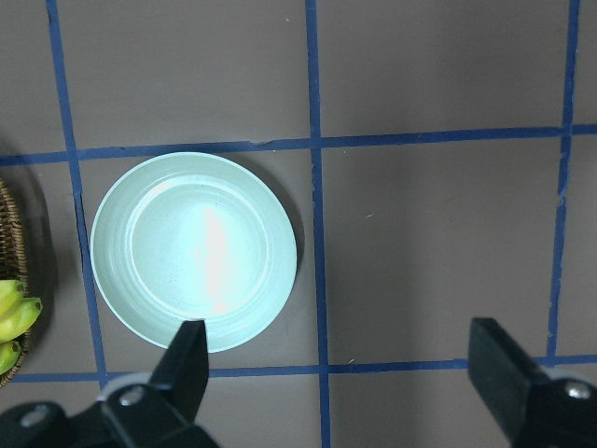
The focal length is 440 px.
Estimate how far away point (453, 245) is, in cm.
43.8
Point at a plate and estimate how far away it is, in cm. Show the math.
Pixel: (193, 242)
Edges: (90, 240), (296, 262)
Apparent size = √((296 - 90)² + (262 - 240)²) = 207 px
Actual size ≈ 19.9 cm
Depth = focal length · actual size / apparent size = 440 · 19.9 / 207 = 42.3 cm
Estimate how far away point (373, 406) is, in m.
0.473
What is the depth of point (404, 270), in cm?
44.4
